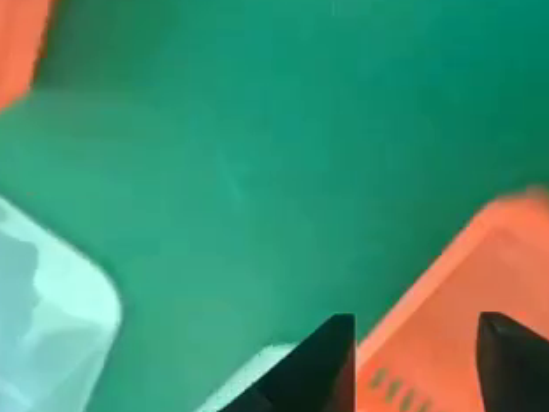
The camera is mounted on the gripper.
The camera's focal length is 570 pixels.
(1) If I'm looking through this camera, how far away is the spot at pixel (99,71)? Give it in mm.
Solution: 231 millimetres
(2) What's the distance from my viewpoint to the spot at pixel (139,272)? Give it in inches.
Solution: 10.4 inches
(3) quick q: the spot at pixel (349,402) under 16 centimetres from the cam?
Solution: yes
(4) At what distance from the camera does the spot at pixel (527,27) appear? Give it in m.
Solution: 0.154 metres
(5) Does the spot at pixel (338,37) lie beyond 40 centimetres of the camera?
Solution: no
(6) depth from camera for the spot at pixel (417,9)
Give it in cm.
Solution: 16.7 centimetres
